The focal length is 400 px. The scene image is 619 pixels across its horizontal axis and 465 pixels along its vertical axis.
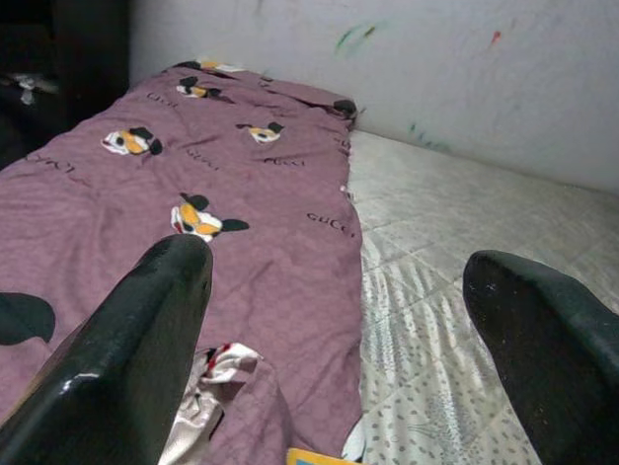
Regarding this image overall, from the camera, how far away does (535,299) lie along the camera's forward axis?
2.88 inches

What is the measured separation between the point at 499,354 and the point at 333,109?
4.018 feet

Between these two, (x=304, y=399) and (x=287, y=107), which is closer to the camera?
(x=304, y=399)

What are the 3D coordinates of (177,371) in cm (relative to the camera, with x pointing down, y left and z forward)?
(2.8, 2.7, 8.0)

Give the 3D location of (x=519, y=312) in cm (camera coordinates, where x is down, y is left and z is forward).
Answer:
(1.6, -4.2, 7.8)

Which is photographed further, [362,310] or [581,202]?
[581,202]

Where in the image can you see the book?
(322,459)

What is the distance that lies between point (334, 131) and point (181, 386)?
111.9cm

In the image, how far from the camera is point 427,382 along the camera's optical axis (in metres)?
0.511

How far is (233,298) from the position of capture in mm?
531

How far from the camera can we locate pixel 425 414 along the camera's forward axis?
0.470 metres

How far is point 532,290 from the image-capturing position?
7.4cm

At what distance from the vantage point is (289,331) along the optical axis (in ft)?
1.637

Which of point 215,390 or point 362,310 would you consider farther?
point 362,310

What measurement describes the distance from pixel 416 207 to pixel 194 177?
20.11 inches

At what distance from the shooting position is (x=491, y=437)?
462mm

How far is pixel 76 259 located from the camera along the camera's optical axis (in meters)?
0.529

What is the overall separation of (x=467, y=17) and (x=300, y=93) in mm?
562
